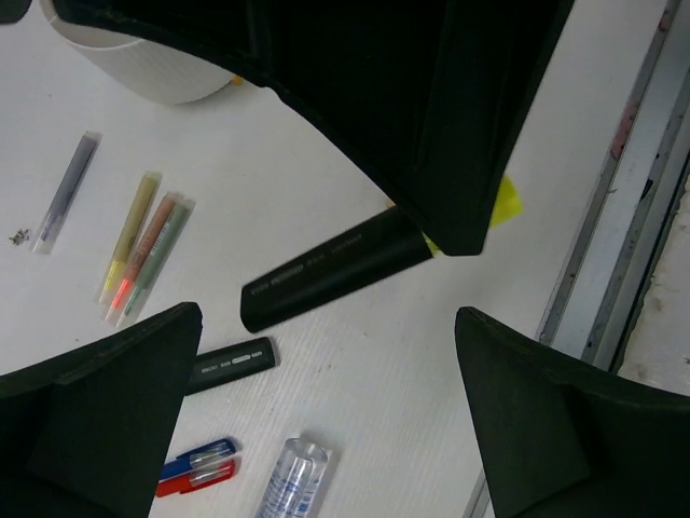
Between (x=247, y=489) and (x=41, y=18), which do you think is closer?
(x=247, y=489)

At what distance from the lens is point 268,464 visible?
30.7 centimetres

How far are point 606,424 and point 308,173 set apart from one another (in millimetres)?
295

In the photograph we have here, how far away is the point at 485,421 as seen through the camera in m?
0.119

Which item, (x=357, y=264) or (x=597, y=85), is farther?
(x=597, y=85)

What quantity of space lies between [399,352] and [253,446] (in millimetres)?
129

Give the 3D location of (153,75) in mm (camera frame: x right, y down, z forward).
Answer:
(-135, -138, 302)

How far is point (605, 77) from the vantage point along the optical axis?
0.984 feet

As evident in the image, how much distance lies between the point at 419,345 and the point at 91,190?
317 millimetres

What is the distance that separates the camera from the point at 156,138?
37.1 centimetres

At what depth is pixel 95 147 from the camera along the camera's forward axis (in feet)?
1.256

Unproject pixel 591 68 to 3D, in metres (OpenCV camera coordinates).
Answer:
(0.182, -0.143, 0.303)

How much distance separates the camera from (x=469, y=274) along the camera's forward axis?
0.298 metres

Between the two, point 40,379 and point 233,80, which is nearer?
point 40,379

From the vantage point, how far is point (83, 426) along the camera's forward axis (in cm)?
8.5

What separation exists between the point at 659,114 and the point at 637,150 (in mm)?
30

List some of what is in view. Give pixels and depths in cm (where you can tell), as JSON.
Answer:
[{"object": "table", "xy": [325, 162], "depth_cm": 33.4}, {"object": "clear marker", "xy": [292, 479]}, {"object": "white organizer", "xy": [163, 70], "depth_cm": 30.0}]

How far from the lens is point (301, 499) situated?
0.286m
